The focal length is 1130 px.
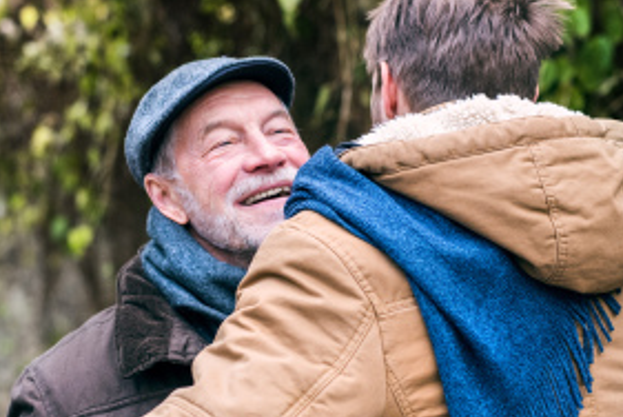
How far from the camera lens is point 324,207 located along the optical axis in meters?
1.32

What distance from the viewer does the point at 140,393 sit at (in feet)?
5.85

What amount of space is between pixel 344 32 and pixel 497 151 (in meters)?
2.17

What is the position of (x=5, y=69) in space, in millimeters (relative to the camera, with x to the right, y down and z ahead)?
(-1437, -649, 5356)

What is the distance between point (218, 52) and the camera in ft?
13.7

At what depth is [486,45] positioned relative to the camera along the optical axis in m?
1.42

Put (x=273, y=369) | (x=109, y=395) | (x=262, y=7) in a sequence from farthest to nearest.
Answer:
(x=262, y=7) → (x=109, y=395) → (x=273, y=369)

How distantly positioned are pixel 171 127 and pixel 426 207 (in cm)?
81

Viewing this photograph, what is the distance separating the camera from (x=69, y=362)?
1827 millimetres

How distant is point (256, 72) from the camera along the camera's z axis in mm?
2029

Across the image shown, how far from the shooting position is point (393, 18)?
1471 mm

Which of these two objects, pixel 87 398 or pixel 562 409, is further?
pixel 87 398

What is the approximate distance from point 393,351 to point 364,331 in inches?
1.8

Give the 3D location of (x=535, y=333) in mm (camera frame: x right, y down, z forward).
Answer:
(267, 149, 1339)

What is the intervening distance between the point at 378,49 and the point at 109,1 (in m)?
2.92

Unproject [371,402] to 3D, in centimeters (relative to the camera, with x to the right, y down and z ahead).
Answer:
(7, 21, 124)

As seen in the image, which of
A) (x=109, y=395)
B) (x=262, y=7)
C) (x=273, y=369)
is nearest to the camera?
(x=273, y=369)

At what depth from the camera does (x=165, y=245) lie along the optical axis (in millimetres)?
1890

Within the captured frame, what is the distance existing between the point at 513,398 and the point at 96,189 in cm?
364

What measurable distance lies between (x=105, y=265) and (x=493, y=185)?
13.2 feet

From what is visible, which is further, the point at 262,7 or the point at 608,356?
the point at 262,7

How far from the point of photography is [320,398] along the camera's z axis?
1209 millimetres

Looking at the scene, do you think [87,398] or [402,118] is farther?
[87,398]
